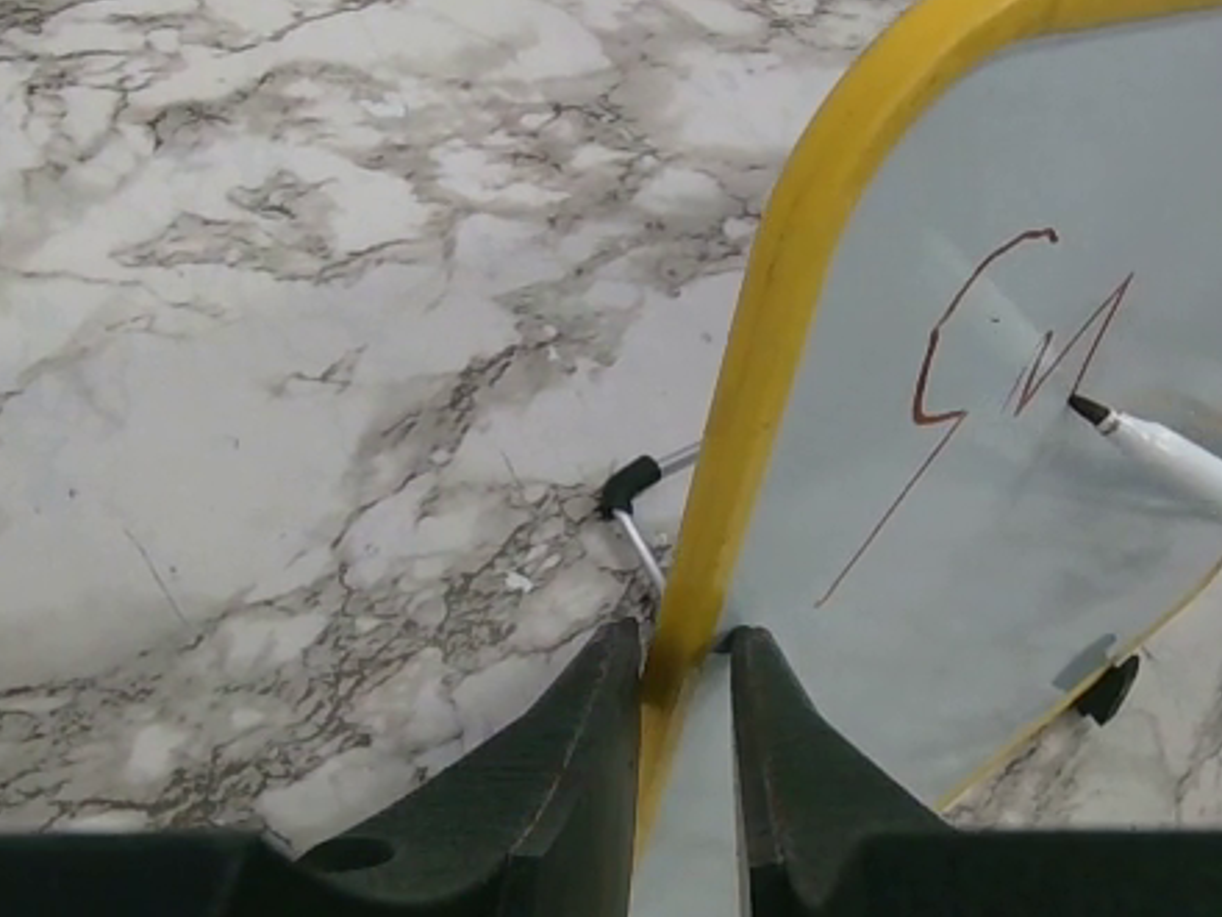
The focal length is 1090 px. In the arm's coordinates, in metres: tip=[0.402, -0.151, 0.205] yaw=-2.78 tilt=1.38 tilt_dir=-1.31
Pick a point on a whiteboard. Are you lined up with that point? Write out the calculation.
Whiteboard: at (1192, 215)
Spot straight below the gripper: (687, 651)
Gap right in the image: about 0.055 m
Gap up in the image: about 0.060 m
Image right, in the arm's axes = (cos(yaw), sin(yaw)) = (cos(-2.78), sin(-2.78)) = (-0.935, -0.354)
Image up, in the arm's axes = (-sin(yaw), cos(yaw)) = (0.354, -0.935)
Move = gap right * image right + gap up * image up = 0.055 * (-0.935, -0.354) + 0.060 * (0.354, -0.935) = (-0.030, -0.076) m
Target = tip + move = (0.402, -0.151) + (-0.030, -0.076) = (0.372, -0.227) m
Distance to move = sqrt((-0.030)^2 + (-0.076)^2) = 0.082 m
Lined up (within 0.02 m)? 0.082 >= 0.02, so no
